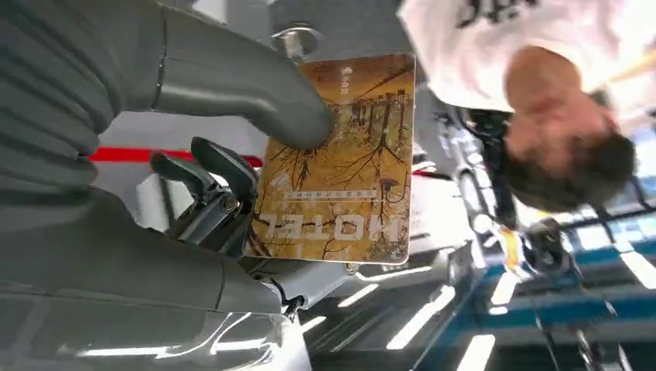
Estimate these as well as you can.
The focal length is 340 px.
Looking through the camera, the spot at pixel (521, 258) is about 175.0 cm away.
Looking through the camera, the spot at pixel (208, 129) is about 307.8 cm away.
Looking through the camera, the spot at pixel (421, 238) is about 764.7 cm away.
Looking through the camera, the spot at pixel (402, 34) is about 237.4 cm away.
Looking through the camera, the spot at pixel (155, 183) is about 377.4 cm away.
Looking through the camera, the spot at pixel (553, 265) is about 172.3 cm away.
